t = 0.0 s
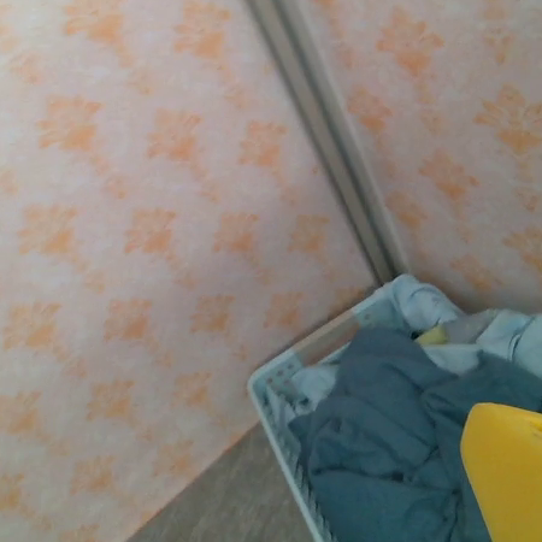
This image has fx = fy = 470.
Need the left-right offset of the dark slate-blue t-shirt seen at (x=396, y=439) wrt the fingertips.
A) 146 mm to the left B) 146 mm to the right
B)
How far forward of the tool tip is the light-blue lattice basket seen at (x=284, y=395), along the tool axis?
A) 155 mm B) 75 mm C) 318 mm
C)
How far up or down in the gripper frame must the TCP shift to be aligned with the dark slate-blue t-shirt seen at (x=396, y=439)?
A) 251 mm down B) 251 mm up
A)
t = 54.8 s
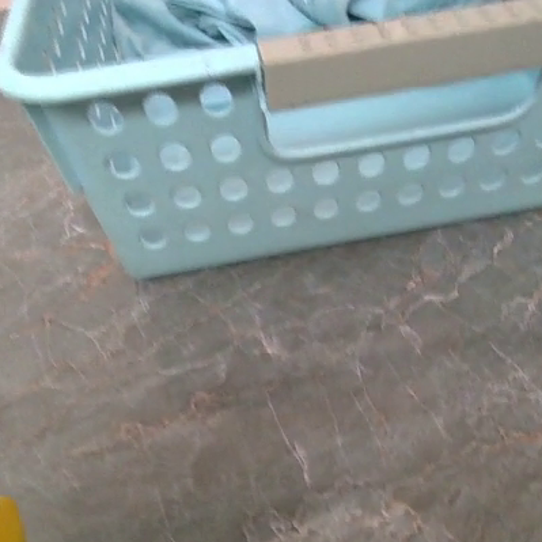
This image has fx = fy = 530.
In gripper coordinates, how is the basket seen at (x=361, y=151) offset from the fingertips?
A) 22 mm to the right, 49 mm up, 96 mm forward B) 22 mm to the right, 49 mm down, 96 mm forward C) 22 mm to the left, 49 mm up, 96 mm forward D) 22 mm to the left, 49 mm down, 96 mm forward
A)
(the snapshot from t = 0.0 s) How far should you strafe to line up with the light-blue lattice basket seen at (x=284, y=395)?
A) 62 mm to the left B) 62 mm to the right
B)
